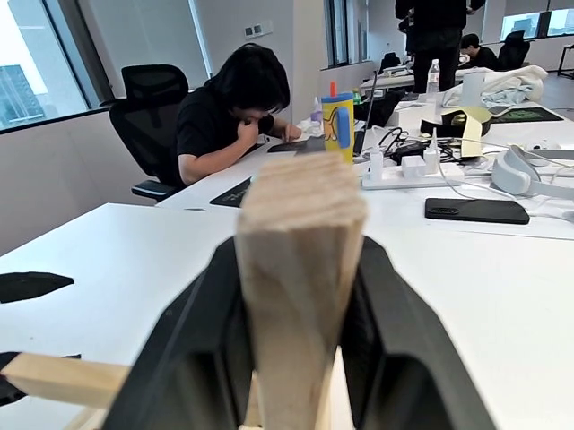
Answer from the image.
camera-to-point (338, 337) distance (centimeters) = 6.9
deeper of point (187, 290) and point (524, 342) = point (524, 342)
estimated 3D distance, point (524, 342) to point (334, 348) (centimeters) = 30.8
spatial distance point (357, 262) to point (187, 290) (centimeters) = 4.1
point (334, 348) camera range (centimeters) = 7.0
